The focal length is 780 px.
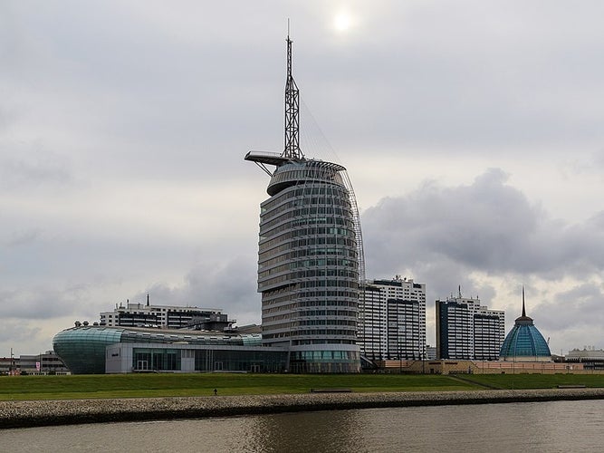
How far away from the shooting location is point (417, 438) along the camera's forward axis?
258 feet

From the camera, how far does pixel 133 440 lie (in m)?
76.4

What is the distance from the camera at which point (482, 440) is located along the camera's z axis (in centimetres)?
7800

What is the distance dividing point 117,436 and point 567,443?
1782 inches

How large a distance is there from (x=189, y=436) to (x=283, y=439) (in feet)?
33.7

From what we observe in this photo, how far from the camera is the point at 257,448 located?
2749 inches

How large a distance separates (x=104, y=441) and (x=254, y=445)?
1517 centimetres

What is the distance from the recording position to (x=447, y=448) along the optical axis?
2813 inches

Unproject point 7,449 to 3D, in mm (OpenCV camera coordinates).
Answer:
(-26664, 20224, 70625)

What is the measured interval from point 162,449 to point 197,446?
3.64 metres

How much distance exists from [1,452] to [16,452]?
5.24 ft

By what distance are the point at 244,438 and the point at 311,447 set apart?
335 inches

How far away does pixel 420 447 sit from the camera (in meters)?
72.5

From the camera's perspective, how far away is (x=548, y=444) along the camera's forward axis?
76.1 metres

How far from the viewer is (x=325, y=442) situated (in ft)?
246

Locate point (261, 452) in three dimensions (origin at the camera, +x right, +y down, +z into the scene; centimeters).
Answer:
(-353, 1956, 6750)

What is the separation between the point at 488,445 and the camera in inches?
2938

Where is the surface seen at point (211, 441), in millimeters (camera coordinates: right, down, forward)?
(-8793, 20882, 75688)
